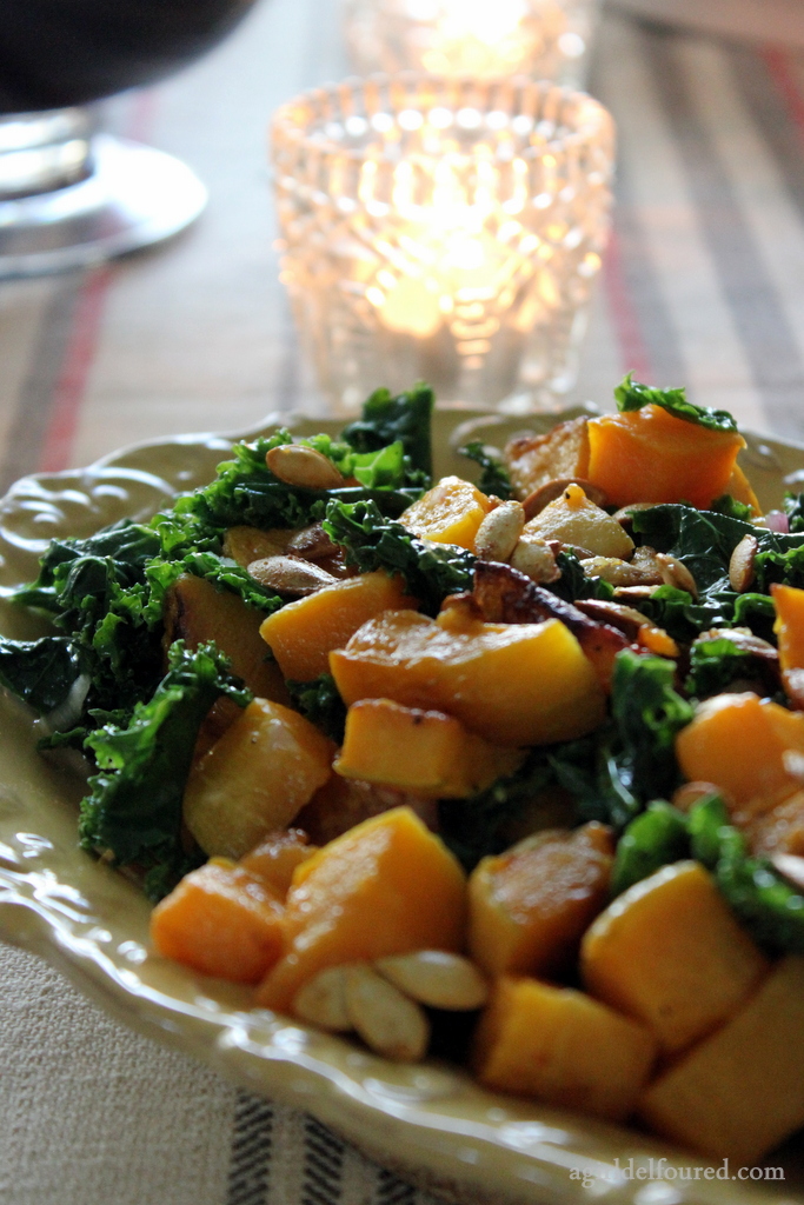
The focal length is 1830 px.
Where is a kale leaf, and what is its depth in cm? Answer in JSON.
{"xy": [152, 766], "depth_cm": 25.2}
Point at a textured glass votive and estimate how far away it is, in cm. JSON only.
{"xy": [444, 233], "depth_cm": 39.8}
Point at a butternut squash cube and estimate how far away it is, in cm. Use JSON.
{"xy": [476, 673], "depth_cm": 24.3}
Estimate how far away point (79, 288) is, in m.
0.513
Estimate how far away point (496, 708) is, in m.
0.244
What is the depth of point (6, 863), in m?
0.242
